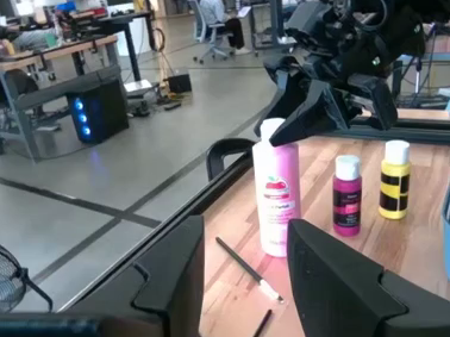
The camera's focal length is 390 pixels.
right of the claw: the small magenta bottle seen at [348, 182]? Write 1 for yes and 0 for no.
1
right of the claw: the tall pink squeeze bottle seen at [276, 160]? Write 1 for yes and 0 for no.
1
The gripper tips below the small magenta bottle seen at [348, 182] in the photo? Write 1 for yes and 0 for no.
1.
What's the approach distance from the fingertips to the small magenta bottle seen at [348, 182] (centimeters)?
32.2 cm.
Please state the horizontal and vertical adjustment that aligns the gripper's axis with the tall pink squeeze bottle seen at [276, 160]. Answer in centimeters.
5.7 cm to the right, 6.9 cm down.
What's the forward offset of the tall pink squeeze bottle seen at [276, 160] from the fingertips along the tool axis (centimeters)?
29.1 cm.
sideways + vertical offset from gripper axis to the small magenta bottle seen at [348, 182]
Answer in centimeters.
14.7 cm to the right, 10.6 cm down.
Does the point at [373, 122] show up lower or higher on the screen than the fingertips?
Higher.
